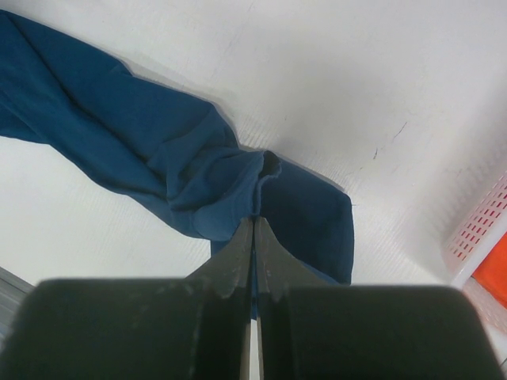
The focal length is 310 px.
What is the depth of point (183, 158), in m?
0.365
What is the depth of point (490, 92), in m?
0.352
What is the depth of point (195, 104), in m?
0.377
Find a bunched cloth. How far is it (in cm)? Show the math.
Location: (119, 127)
Opposite edges: (141, 205), (201, 100)
Size in the image = √((201 − 141)² + (205 − 100)²) = 121 px
Actual size ≈ 15.7 cm
Distance from the camera = focal length × actual size ÷ size in the image = 310 × 15.7 ÷ 121 = 40.2 cm
